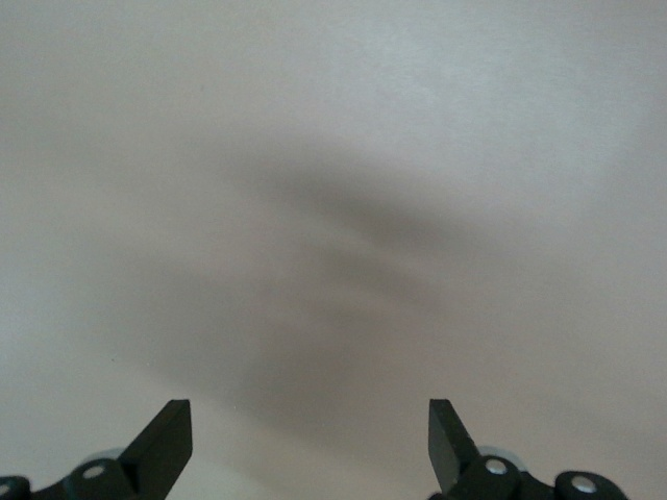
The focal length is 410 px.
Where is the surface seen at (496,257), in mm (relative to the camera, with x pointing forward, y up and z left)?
(333, -3, -132)

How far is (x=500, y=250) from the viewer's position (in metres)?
0.331

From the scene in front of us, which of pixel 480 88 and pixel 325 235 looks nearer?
pixel 480 88

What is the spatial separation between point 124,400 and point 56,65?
341 millimetres

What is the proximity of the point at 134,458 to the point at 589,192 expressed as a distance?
13.15 inches

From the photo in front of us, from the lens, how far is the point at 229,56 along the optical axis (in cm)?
32.0

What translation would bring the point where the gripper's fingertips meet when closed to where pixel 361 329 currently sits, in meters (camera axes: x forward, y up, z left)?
(0.208, -0.007, -0.033)

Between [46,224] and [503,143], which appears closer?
[503,143]

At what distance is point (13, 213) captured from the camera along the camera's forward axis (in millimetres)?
396

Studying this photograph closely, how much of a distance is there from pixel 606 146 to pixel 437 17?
0.512ft

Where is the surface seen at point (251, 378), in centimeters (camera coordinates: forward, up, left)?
(40.9, -12.6, 8.6)

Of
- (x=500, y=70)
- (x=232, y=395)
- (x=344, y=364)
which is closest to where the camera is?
(x=500, y=70)

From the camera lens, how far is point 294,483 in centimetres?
44.2

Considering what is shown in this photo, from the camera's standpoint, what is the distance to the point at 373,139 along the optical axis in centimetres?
32.1

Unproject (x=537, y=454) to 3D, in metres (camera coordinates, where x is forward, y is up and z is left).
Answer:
(0.382, -0.191, -0.191)

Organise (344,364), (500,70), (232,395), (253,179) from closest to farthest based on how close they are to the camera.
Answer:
(500,70) < (253,179) < (344,364) < (232,395)

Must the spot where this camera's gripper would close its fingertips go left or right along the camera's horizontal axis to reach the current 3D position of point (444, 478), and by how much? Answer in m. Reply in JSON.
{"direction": "right", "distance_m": 0.045}

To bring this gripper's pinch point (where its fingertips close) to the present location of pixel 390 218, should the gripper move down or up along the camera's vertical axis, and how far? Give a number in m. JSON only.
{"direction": "up", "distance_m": 0.093}

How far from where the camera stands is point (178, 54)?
12.83 inches

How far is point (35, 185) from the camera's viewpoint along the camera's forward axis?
0.383 m

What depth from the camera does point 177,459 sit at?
13.8 cm

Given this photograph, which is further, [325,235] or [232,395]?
[232,395]

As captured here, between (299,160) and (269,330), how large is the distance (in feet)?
0.537

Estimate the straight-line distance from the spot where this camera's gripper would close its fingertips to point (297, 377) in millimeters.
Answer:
244

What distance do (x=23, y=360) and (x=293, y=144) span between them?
400 millimetres

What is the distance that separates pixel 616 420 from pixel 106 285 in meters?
0.498

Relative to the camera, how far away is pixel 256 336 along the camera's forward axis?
15.49 inches
